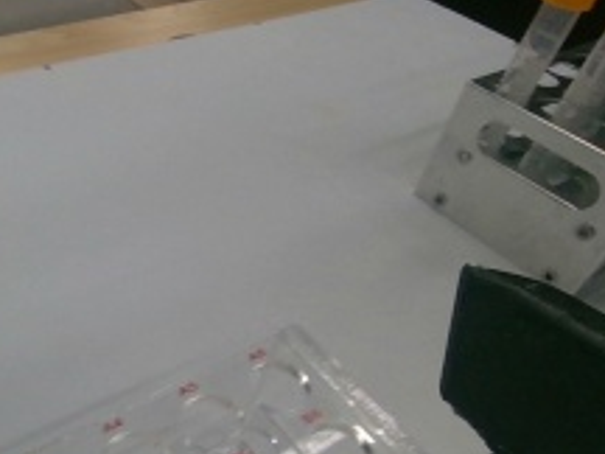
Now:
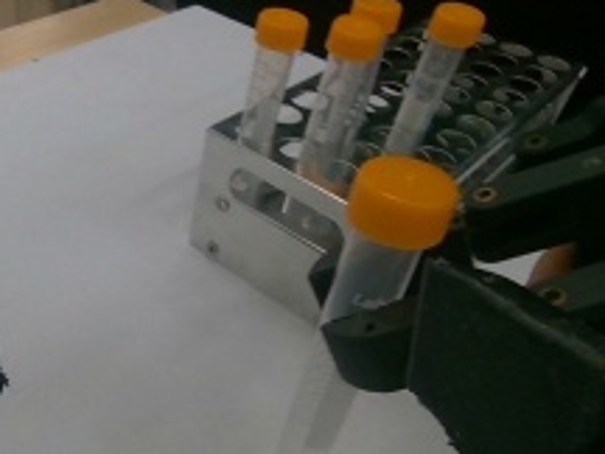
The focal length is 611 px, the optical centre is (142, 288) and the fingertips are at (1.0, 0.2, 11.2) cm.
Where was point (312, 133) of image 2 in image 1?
[572, 96]
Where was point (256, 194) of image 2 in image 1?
[500, 150]
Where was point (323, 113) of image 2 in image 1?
[593, 77]
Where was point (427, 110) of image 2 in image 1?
out of view
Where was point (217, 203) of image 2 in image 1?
[457, 155]
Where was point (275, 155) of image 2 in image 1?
[538, 112]
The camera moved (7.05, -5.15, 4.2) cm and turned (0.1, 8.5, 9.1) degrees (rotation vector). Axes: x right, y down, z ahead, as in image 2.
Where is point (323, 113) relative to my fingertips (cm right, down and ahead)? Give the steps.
In image 1: (593, 77)
Lens distortion: small
Without the rotation = (593, 77) rotated by (-0.1, -8.5, -9.1) degrees = (432, 40)
Shift in x = 432 - 323 = 109 px
Pixels from centre = 432 - 142 = 290 px
Depth = (focal length · move right - pixels from centre · move ahead) / shift = (611 · 7.05 - 290 · 4.2) / 109 = (4307.55 - 1218) / 109 = 3089.55 / 109 = 28.3 cm
Right of the camera = (x - centre x) · depth / focal length = (323 - 142) · 28.3 / 611 = 8.4 cm
Down from the camera = (y - centre y) · depth / focal length = (113 - 288) · 28.3 / 611 = -8.1 cm
Offset = (right, down, depth) - fingertips = (8.4, -8.1, 28.3) - (1.0, 0.2, 11.2) = (7.4, -8.3, 17.1) cm
If I closed now, would that point be between the fingertips? no
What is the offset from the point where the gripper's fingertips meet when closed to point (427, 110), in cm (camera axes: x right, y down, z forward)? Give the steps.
In image 1: out of view, so can't triangulate
Estimated depth ≈ 28.9 cm
Right of the camera = (x - centre x) · depth / focal length = (427 - 142) · 28.9 / 611 = 13.5 cm
Down from the camera = (y - centre y) · depth / focal length = (110 - 288) · 28.9 / 611 = -8.4 cm
Offset = (right, down, depth) - fingertips = (13.5, -8.4, 28.9) - (1.0, 0.2, 11.2) = (12.5, -8.6, 17.7) cm
If I closed now, would that point be between the fingertips? no
